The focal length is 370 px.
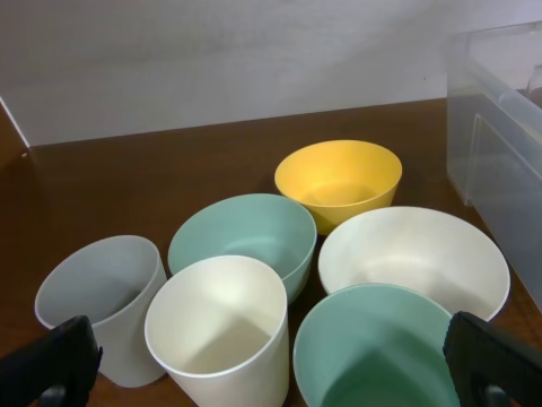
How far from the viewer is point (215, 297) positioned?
0.23 meters

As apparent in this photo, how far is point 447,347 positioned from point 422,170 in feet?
1.14

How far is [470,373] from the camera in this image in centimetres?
8.4

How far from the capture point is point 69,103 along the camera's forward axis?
2.057 ft

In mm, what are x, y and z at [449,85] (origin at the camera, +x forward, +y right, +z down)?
(338, 167, -110)

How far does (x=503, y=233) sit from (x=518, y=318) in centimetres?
7.1

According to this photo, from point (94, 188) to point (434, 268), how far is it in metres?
0.44

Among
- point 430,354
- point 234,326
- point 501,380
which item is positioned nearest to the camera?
point 501,380

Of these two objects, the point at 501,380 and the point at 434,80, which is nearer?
the point at 501,380

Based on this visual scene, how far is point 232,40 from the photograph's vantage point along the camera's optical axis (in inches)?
21.33

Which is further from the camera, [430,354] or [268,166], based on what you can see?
[268,166]

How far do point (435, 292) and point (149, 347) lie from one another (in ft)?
0.67

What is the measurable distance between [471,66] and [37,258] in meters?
0.45

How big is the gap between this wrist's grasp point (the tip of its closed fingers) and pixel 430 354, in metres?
0.13

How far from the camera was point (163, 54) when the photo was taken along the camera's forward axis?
0.56 metres

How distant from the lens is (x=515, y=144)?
0.23m

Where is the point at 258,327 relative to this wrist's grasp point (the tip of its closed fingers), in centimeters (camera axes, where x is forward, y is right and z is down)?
(14.2, -0.9, 4.6)

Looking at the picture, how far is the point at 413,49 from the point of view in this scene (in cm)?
52.5

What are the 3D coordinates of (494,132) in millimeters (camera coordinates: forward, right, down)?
(264, 163, -51)

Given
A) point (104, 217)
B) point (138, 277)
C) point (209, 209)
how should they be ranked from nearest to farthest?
1. point (138, 277)
2. point (209, 209)
3. point (104, 217)

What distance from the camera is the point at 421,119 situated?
0.51 meters

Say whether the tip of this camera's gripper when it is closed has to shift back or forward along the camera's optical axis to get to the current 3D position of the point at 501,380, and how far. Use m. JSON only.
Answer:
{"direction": "back", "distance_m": 0.022}

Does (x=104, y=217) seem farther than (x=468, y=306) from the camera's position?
Yes

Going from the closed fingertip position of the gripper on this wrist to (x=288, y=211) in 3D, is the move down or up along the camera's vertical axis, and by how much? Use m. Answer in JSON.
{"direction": "up", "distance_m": 0.027}

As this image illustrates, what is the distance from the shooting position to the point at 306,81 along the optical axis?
56.7 cm

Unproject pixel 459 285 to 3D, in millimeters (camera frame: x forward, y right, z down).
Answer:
(266, 138, 60)

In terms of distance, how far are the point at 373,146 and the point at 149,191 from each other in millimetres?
283
